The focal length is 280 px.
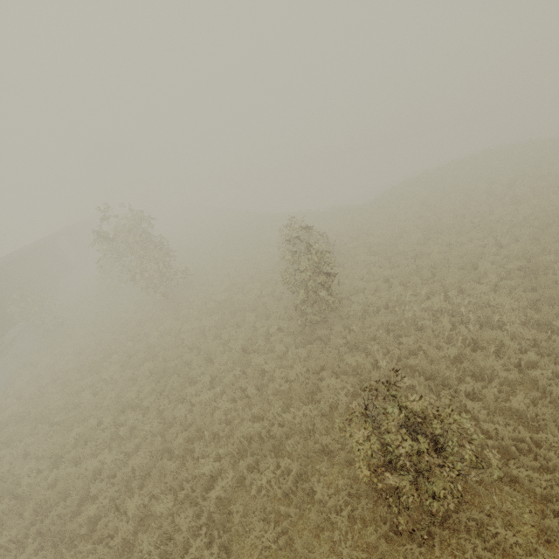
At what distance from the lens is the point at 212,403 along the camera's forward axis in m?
9.54

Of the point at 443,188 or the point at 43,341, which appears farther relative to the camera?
the point at 443,188

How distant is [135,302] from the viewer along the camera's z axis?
20891 millimetres

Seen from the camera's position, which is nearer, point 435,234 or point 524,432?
point 524,432

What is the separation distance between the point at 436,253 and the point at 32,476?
1755 centimetres

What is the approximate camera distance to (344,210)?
25359 millimetres

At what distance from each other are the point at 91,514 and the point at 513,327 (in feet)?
41.8

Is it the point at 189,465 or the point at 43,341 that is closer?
the point at 189,465

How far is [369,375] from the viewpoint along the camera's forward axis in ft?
26.9

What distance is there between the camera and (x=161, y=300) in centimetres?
1909

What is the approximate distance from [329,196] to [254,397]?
29146 mm

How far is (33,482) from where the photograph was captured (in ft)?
29.1

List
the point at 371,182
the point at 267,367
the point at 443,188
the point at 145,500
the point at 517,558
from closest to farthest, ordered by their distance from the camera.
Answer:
the point at 517,558 → the point at 145,500 → the point at 267,367 → the point at 443,188 → the point at 371,182

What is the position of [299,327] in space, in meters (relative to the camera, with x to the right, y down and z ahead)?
(0.84, 2.03, 11.92)

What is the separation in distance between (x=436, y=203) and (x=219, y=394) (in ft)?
63.2

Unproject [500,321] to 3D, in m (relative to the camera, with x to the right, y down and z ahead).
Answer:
(7.04, 1.35, 8.92)

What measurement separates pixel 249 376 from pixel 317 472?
3.77 meters

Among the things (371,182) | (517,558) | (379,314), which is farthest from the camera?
(371,182)
